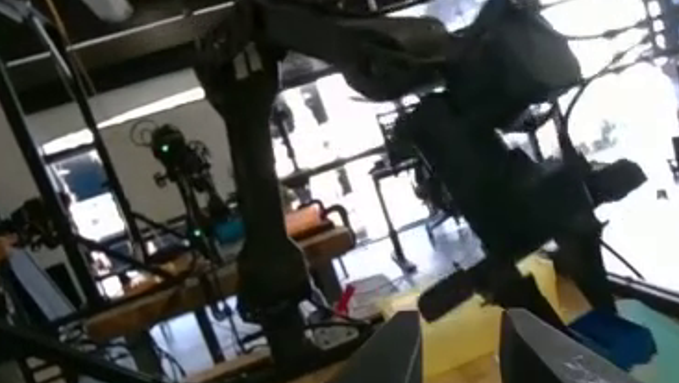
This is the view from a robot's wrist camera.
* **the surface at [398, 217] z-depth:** 3798 millimetres
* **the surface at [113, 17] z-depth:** 3927 millimetres
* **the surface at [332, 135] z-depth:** 3774 millimetres
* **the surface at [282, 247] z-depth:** 716 millimetres
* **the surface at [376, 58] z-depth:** 428 millimetres
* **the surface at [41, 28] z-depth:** 2633 millimetres
